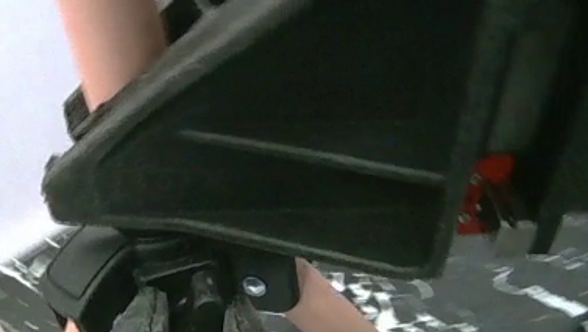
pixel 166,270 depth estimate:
13.6 cm
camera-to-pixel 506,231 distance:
12.2 cm
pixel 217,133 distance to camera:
12.2 cm
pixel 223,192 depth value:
13.1 cm
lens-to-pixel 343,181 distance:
12.7 cm
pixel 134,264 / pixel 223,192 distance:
2.7 cm
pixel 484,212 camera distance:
12.5 cm
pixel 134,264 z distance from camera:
14.0 cm
